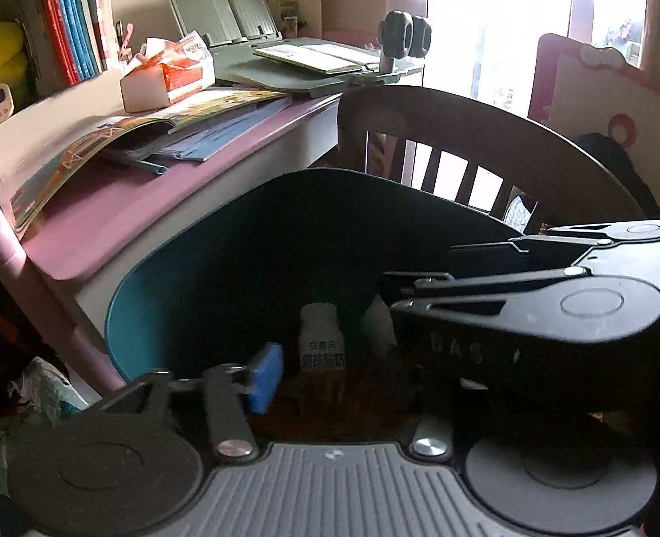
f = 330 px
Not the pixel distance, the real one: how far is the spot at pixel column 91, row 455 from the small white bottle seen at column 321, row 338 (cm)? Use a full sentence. Measured point to point, the spot at pixel column 91, row 455 and the small white bottle seen at column 321, row 338 are 25.4 cm apart.
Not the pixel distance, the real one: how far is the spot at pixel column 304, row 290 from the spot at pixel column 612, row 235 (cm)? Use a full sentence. Measured point to point, the spot at pixel column 304, row 290 and the spot at pixel column 612, row 235 are 25.2 cm apart.
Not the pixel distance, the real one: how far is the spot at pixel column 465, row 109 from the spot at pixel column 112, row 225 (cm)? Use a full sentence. Measured point to point, the spot at pixel column 465, row 109 and the spot at pixel column 112, row 225 are 38.5 cm apart.
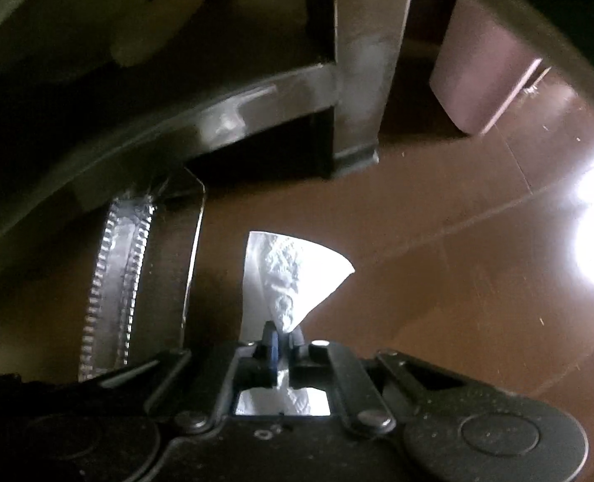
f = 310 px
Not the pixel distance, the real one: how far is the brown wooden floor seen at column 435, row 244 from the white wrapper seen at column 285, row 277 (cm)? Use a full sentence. Measured point to point, the brown wooden floor seen at column 435, row 244 and the white wrapper seen at column 285, row 277 are 10.7 cm apart.
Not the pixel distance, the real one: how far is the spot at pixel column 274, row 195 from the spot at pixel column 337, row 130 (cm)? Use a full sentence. Measured point to point, the spot at pixel column 274, row 195 and the spot at pixel column 337, row 130 are 6.0 cm apart.
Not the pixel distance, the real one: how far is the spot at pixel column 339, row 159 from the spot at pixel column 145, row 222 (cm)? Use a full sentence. Measured point to point, the spot at pixel column 339, row 159 and the spot at pixel column 145, row 222 are 13.8 cm apart.
